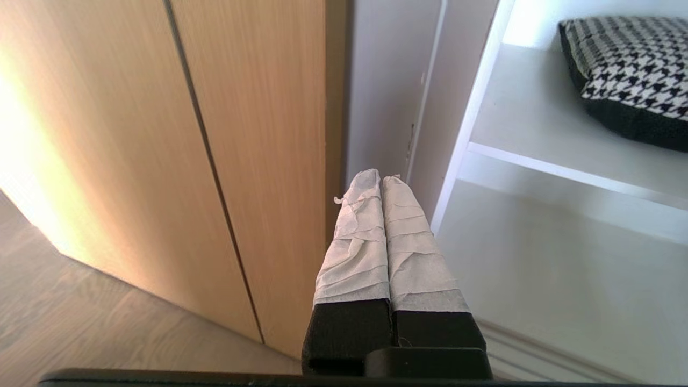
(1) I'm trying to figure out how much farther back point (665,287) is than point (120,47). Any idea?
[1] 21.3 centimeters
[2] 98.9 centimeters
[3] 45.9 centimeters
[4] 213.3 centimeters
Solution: 3
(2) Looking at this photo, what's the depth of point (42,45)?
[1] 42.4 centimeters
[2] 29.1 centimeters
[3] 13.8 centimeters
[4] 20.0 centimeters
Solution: 1
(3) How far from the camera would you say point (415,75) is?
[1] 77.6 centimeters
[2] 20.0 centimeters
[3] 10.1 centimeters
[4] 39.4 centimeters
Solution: 4
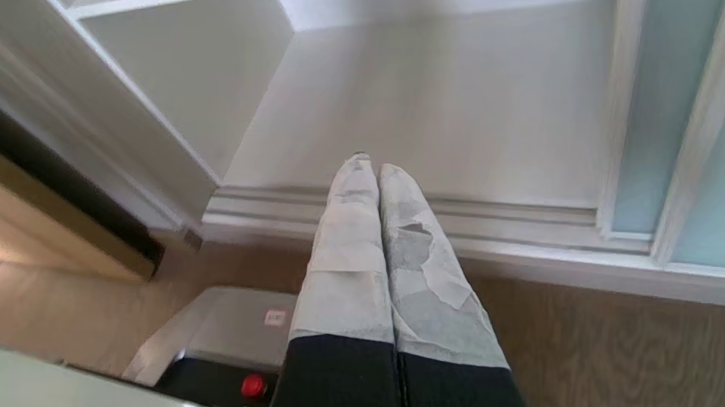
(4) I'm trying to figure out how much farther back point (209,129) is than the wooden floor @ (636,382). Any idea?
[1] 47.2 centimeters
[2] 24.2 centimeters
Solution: 2
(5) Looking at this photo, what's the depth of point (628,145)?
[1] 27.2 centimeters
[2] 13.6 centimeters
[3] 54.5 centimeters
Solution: 3
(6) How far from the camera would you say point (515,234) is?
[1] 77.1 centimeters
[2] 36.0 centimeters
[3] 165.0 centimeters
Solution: 1
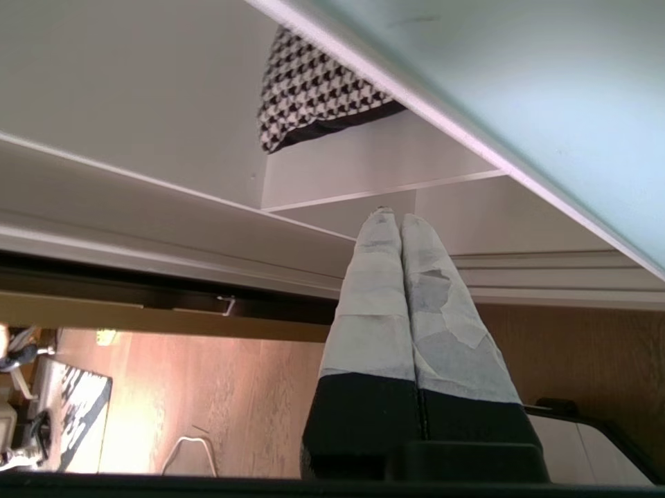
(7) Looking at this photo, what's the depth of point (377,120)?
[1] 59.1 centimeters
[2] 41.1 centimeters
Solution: 1
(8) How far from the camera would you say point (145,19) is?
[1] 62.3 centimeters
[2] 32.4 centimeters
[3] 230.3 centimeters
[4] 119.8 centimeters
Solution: 1
